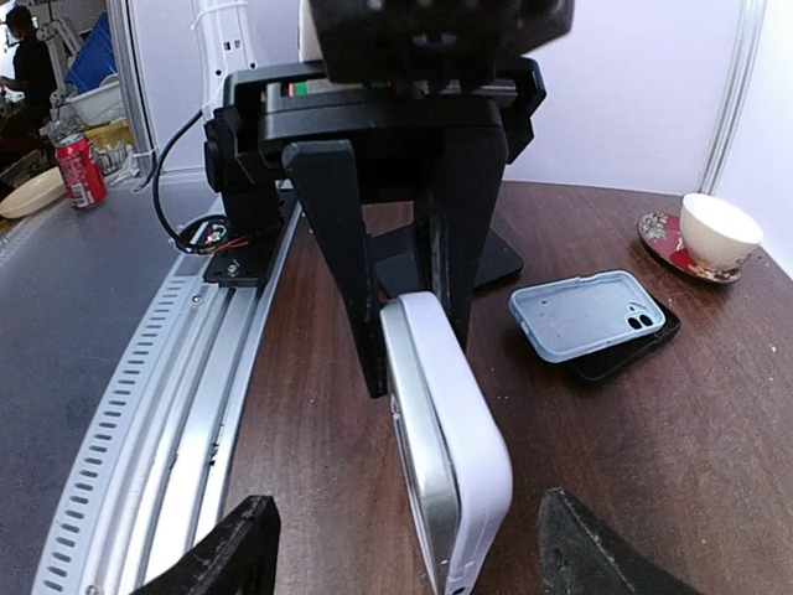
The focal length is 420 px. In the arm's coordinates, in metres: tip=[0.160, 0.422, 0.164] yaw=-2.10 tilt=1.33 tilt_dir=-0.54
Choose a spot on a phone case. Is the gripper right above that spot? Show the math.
Phone case: pixel (571, 319)
Going straight down, the gripper lands at: (409, 519)
Offset right in the image ≈ 0.150 m
Offset up in the image ≈ 0.221 m
Image right, in the arm's axes = (cos(yaw), sin(yaw)) = (cos(-2.10), sin(-2.10)) = (-0.505, -0.863)
Image up, in the arm's axes = (-sin(yaw), cos(yaw)) = (0.863, -0.505)
Move = offset right * image right + offset up * image up = 0.150 * (-0.505, -0.863) + 0.221 * (0.863, -0.505) = (0.115, -0.241) m
Target = tip + move = (0.160, 0.422) + (0.115, -0.241) = (0.275, 0.181) m
Length of the move = sqrt(0.115^2 + (-0.241)^2) = 0.267 m
Lined up (within 0.02 m)? 0.267 >= 0.02, so no
